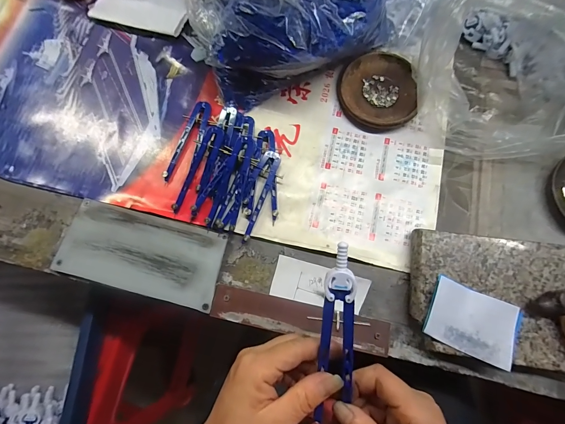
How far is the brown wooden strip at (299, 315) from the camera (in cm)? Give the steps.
Edge pixels: (213, 299), (389, 340)
Real size ≈ 20.7 cm
Size in the image = sqrt((389 - 213)^2 + (340 - 299)^2) = 181 px
Focal length ≈ 300 px
Distance from the camera = focal length * real size / size in the image = 300 * 20.7 / 181 = 34.3 cm
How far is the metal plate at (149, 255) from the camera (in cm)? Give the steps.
Edge pixels: (65, 231), (218, 274)
Real size ≈ 19.3 cm
Size in the image = sqrt((218 - 65)^2 + (274 - 231)^2) = 159 px
Distance from the camera = focal length * real size / size in the image = 300 * 19.3 / 159 = 36.4 cm
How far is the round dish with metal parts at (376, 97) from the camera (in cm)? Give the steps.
Edge pixels: (376, 51), (376, 132)
Real size ≈ 11.2 cm
Size in the image = 132 - 51 = 81 px
Distance from the camera = focal length * real size / size in the image = 300 * 11.2 / 81 = 41.5 cm
